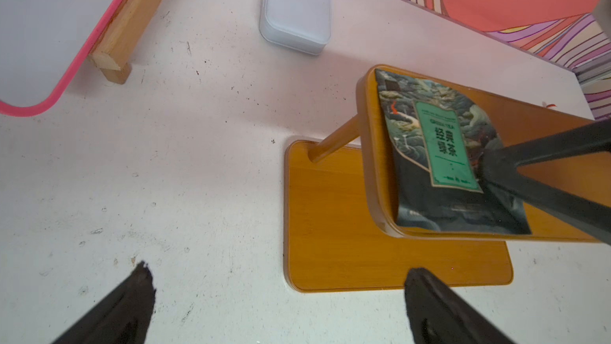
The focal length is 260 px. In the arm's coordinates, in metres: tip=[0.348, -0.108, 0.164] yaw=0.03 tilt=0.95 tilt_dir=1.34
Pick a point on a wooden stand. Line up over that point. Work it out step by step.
Wooden stand: pixel (111, 51)
Going straight down, the gripper lands at: (219, 272)
Offset right in the image: about -0.103 m
Offset up in the image: about 0.142 m
Image right, in the arm's axes = (cos(yaw), sin(yaw)) = (cos(0.03), sin(0.03)) = (1.000, 0.030)
Image up, in the arm's axes = (-sin(yaw), cos(yaw)) = (-0.030, 1.000)
Move = offset right * image right + offset up * image up = -0.103 * (1.000, 0.030) + 0.142 * (-0.030, 1.000) = (-0.107, 0.139) m
New position = tip + move = (0.348, -0.108) + (-0.107, 0.139) = (0.241, 0.031) m
Length of the move = sqrt((-0.107)^2 + 0.139^2) = 0.175 m
Lined up to begin with (within 0.02 m)? 0.175 >= 0.02, so no
